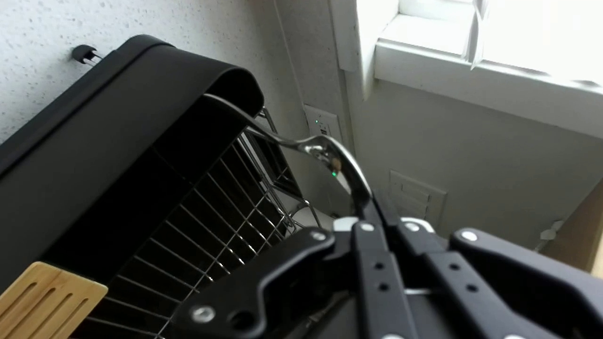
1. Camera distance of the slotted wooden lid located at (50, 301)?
22.0 centimetres
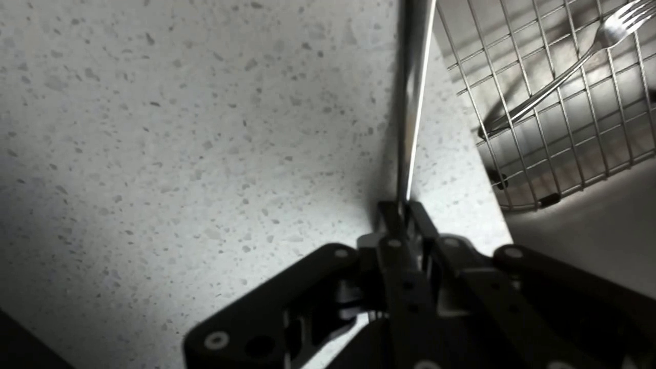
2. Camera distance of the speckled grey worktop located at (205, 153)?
15.3 centimetres
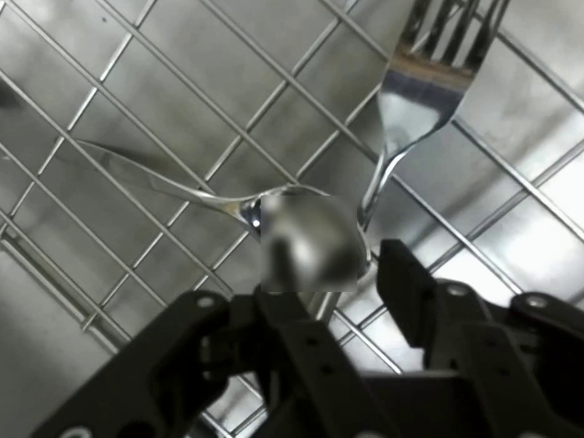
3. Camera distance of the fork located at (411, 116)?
15.5 centimetres
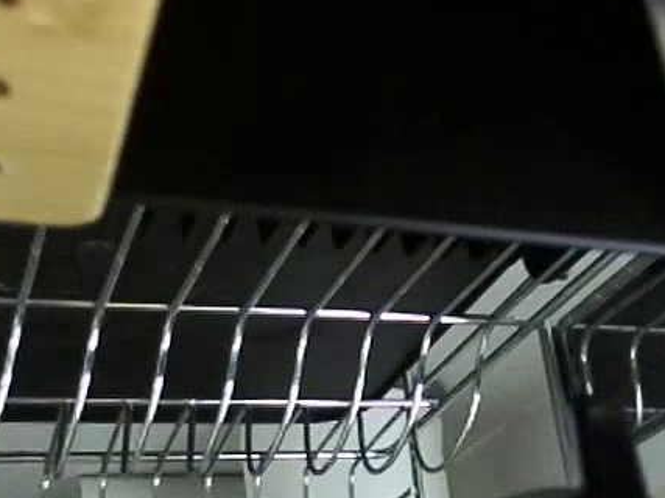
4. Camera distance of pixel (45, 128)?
12.2 centimetres
